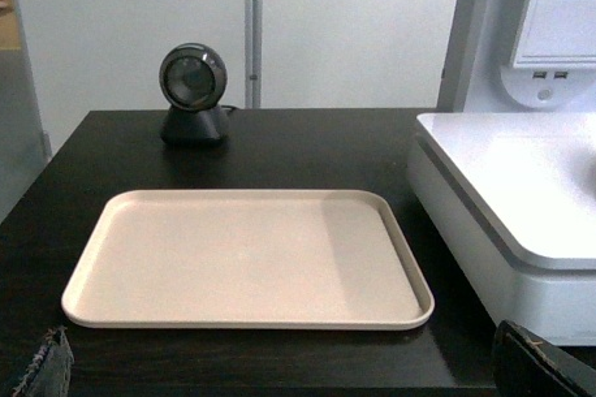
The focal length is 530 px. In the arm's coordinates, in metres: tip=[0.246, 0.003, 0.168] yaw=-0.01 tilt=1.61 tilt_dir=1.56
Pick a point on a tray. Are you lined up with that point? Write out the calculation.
Tray: at (172, 259)
Going straight down, the gripper lands: below the image
Gap right in the image: about -0.064 m
Gap up in the image: about 0.348 m
Image right, in the arm's axes = (cos(yaw), sin(yaw)) = (cos(-0.01), sin(-0.01)) = (1.000, -0.010)
Image up, in the arm's axes = (-sin(yaw), cos(yaw)) = (0.010, 1.000)
Move = gap right * image right + gap up * image up = -0.064 * (1.000, -0.010) + 0.348 * (0.010, 1.000) = (-0.061, 0.349) m
Goal = tip + move = (0.246, 0.003) + (-0.061, 0.349) = (0.185, 0.352) m
Length of the move = sqrt((-0.061)^2 + 0.349^2) = 0.354 m
Lined up (within 0.02 m)? 0.354 >= 0.02, so no
